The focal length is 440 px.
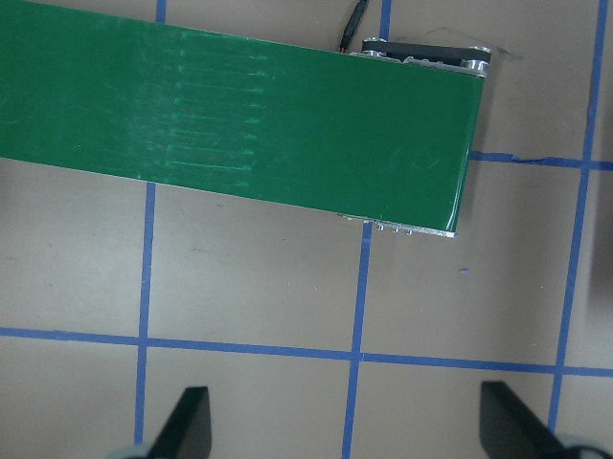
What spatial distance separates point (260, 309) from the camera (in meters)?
0.506

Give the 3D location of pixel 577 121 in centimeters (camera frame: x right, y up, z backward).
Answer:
(29.5, 11.7, -49.2)

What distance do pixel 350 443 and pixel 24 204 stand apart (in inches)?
18.19

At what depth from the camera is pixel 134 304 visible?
0.504 m

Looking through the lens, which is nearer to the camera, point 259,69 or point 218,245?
point 259,69

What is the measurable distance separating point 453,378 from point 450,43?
1.243 feet

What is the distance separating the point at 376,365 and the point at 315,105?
0.300 m

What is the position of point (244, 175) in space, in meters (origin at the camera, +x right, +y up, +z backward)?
(-0.064, 0.049, -0.422)

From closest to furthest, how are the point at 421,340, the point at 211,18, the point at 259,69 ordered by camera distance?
the point at 259,69, the point at 211,18, the point at 421,340

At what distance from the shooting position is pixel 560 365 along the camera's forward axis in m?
0.515

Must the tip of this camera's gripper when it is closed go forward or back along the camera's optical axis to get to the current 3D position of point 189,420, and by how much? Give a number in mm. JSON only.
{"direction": "back", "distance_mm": 38}

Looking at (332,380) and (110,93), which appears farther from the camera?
(332,380)

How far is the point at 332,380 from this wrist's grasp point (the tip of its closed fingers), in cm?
37.3

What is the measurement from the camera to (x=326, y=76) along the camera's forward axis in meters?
0.418

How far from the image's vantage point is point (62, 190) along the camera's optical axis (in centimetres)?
49.2

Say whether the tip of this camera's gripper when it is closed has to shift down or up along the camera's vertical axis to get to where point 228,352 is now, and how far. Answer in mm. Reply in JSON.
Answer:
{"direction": "down", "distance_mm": 85}

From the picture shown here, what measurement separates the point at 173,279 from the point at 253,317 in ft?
0.328

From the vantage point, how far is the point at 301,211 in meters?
0.497

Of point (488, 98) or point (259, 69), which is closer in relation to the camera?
point (259, 69)

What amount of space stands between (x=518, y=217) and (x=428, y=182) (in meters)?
0.145

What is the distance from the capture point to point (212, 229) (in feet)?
1.632

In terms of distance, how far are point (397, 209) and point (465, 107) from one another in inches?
4.62

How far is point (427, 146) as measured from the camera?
42.5cm

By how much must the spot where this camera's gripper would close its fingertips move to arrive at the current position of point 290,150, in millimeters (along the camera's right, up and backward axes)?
(-31, 133, -263)

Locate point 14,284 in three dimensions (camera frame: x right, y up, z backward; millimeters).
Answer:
(-338, -66, -501)

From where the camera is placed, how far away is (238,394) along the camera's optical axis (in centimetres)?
51.4

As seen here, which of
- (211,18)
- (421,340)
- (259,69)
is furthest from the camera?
(421,340)
